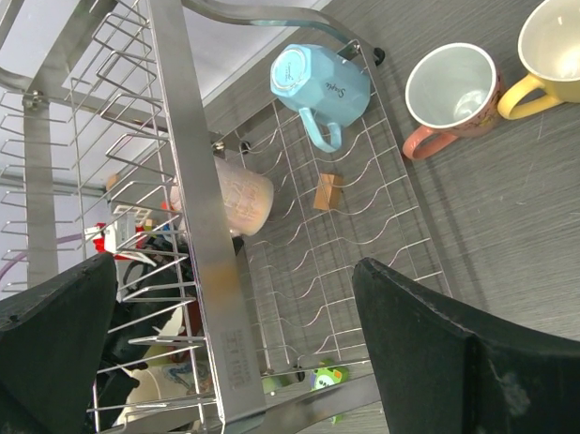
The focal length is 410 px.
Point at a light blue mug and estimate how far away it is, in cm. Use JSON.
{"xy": [320, 82], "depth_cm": 44.5}
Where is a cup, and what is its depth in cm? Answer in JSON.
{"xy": [452, 92], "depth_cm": 44.4}
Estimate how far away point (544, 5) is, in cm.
33.6
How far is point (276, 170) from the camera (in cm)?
66.7
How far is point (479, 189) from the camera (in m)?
0.45
